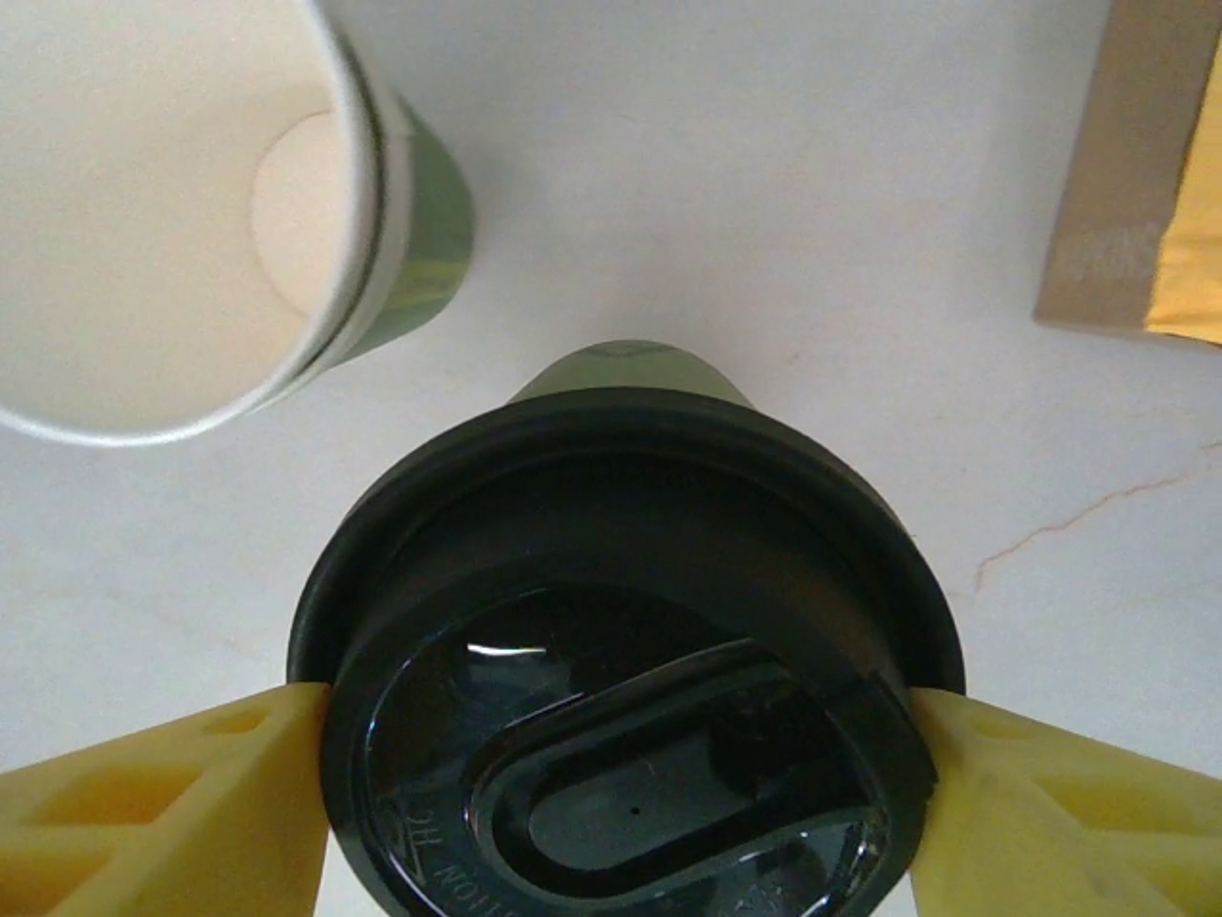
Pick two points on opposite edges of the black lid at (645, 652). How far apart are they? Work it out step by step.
Actual size ≈ 8.4 cm
Opposite edges: (291, 655), (959, 650)
Size in the image = √((959 − 291)² + (655 − 650)²) = 668 px
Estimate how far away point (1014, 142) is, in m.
0.21
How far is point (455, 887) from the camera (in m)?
0.09
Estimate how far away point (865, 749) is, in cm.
7.7
